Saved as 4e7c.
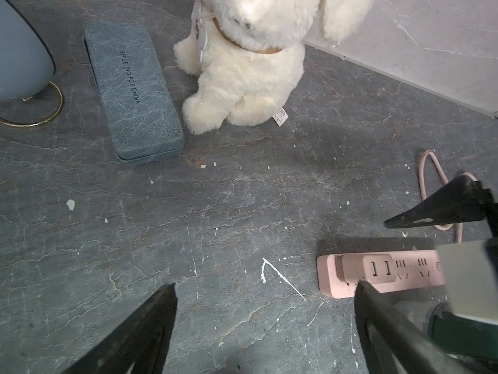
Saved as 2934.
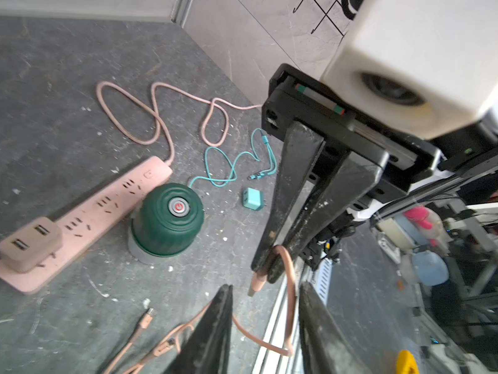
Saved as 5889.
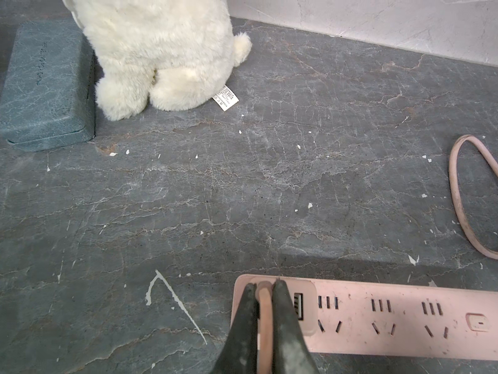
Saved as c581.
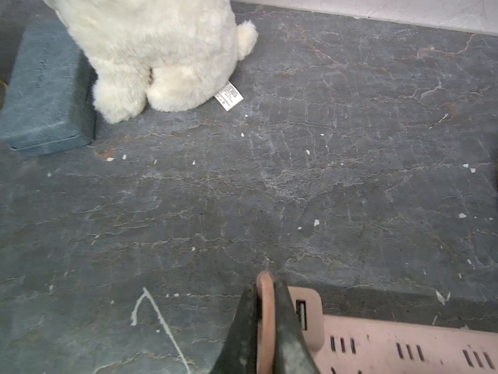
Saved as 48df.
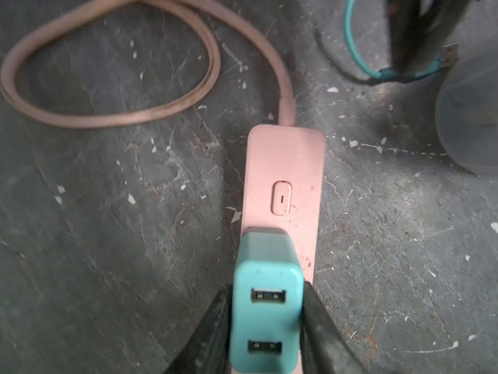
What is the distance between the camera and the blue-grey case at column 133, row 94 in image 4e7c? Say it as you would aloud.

Twenty-three centimetres.

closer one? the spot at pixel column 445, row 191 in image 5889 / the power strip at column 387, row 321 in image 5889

The power strip at column 387, row 321 in image 5889.

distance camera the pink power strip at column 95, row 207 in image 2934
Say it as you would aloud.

Thirty-one centimetres.

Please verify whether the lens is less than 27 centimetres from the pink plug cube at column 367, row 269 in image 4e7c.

Yes.

